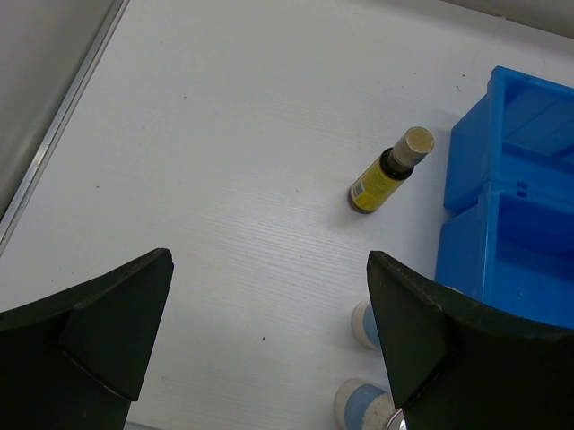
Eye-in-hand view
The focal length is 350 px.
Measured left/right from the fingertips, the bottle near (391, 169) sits 11.5 centimeters right.
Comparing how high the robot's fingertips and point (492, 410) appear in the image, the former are higher.
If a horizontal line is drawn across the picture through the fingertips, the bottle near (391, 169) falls above it.
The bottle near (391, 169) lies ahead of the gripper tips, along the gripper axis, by 17.8 centimeters.
